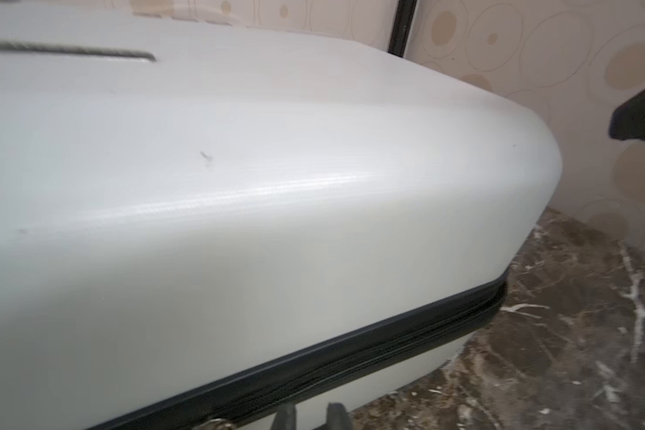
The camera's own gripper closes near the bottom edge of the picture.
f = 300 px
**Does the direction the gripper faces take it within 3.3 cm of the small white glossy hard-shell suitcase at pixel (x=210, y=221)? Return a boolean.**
false

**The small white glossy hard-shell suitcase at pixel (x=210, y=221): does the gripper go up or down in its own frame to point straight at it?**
up

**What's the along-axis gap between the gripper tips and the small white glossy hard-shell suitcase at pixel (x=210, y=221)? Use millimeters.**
13 mm

